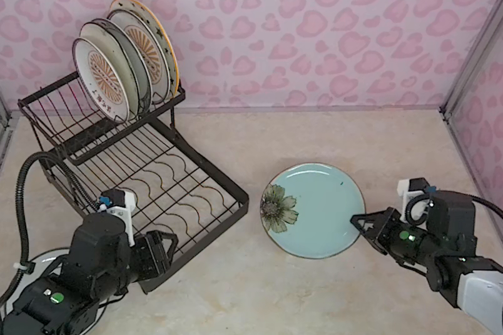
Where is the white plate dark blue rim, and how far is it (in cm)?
(133, 52), 82.8 cm
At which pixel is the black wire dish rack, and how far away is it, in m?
(171, 186), 1.053 m
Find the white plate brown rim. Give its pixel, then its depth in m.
(106, 47), 0.868 m
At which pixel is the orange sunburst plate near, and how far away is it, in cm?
(94, 76), 94.9 cm
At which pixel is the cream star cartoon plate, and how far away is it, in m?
(117, 4), 0.902 m
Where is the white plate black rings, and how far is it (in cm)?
(4, 302), 60.3 cm
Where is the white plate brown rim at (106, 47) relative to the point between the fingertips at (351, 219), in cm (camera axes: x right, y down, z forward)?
-46.0, -32.1, -1.6
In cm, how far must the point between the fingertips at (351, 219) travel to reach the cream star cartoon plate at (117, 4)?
60.6
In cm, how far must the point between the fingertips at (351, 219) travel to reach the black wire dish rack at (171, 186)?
39.4
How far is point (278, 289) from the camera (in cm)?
92.0
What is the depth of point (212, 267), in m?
0.950
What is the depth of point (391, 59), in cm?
114.6
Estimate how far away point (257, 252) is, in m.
0.975
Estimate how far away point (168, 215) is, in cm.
100.9
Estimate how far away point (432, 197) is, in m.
0.715
